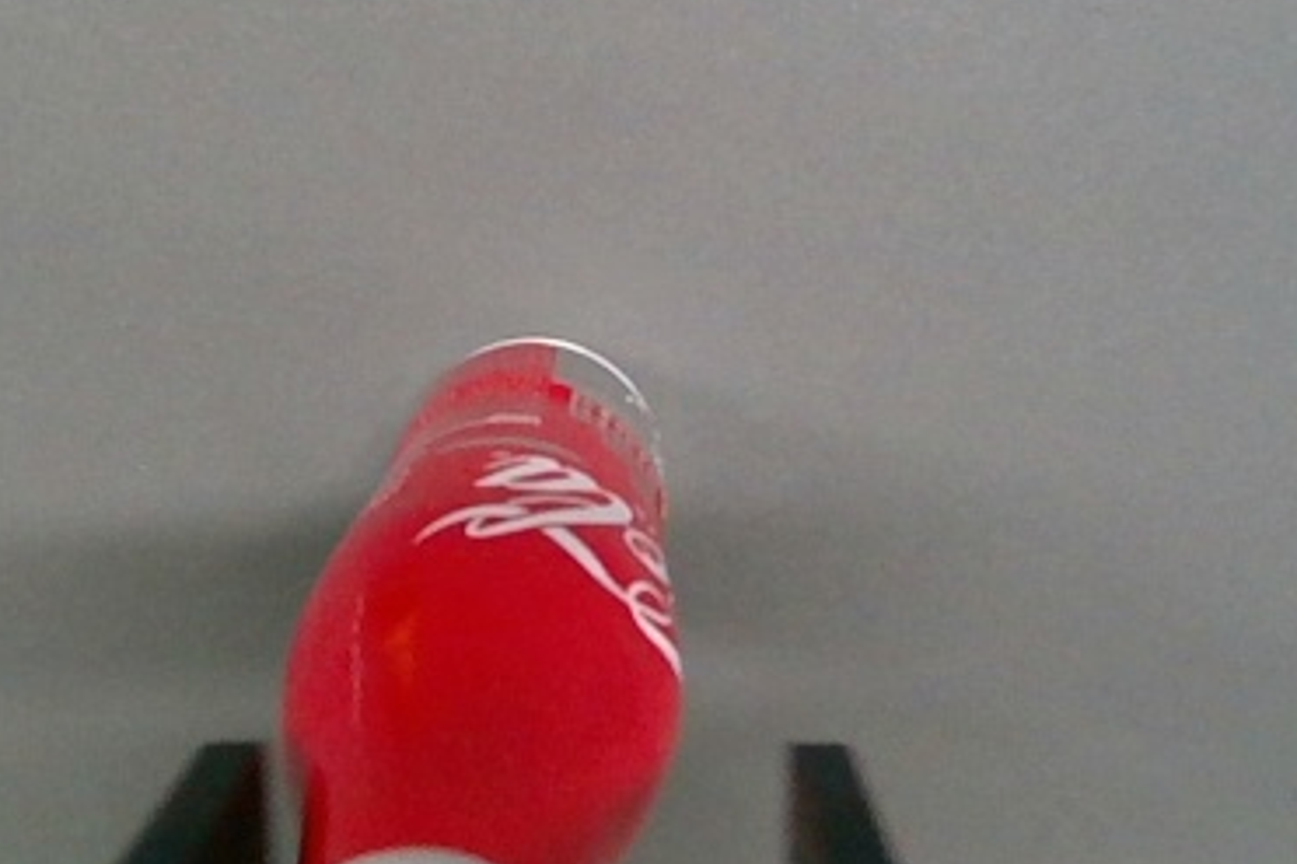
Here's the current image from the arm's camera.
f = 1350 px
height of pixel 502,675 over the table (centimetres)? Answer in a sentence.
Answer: It's 14.2 centimeters up.
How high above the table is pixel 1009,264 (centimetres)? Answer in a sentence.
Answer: Its height is 0.0 centimeters.
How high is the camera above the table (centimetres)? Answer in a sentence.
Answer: It's 27.0 centimeters up.
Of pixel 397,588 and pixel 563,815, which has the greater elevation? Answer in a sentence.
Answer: Pixel 563,815 is higher.
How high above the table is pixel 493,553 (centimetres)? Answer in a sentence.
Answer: Its height is 12.7 centimeters.
